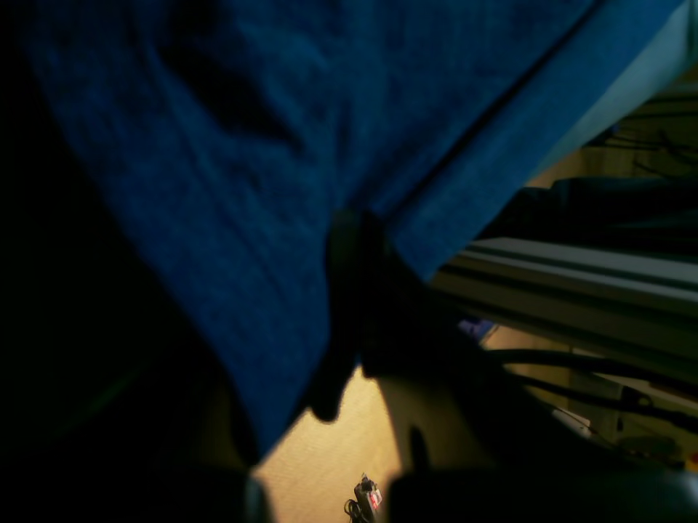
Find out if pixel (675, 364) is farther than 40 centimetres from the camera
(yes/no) no
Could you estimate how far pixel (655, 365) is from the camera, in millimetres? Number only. 264
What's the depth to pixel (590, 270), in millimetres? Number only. 282
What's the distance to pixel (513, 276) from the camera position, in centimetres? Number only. 30.5
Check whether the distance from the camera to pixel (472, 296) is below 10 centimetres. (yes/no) no
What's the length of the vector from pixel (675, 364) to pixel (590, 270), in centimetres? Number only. 7.5
